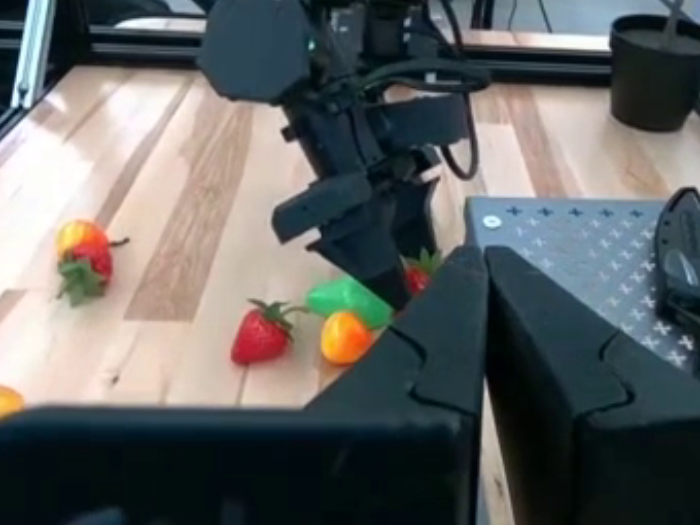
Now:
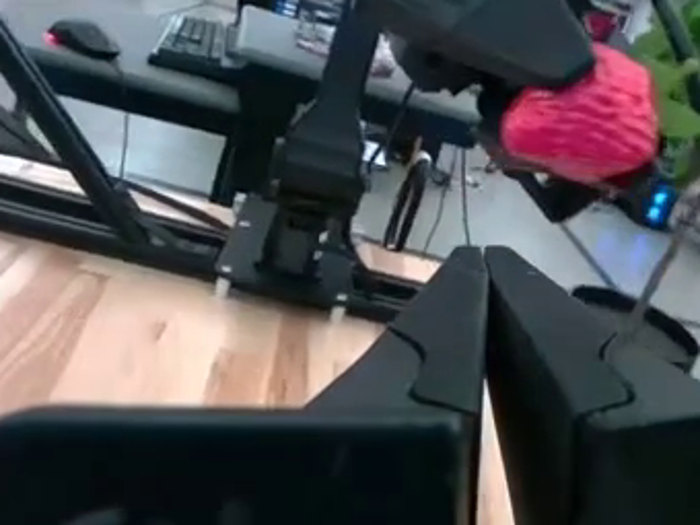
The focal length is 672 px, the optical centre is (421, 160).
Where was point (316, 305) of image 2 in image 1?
[413, 79]
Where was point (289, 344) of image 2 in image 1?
hidden
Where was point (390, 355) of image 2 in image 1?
on the gripper
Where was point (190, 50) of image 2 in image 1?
out of view
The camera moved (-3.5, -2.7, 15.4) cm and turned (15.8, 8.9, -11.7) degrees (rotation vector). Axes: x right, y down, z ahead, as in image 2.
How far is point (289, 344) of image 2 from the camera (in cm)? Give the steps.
In image 1: hidden, so can't triangulate
Estimated depth: about 55.8 cm
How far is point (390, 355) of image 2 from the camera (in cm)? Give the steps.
In image 1: it moves with the camera, so can't triangulate
Estimated depth: about 6.8 cm
